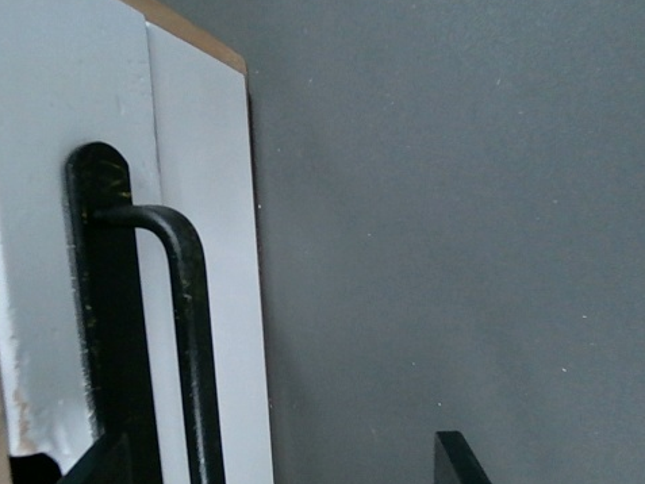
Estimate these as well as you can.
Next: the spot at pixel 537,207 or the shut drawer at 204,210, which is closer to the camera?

The shut drawer at 204,210.

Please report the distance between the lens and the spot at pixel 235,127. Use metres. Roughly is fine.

About 0.29 metres.

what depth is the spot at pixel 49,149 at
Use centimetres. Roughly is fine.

About 15 centimetres.

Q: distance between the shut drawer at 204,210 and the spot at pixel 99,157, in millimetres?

About 81 millimetres.

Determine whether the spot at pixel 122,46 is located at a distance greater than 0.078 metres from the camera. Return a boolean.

True

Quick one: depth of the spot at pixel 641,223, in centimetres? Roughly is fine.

About 28 centimetres.

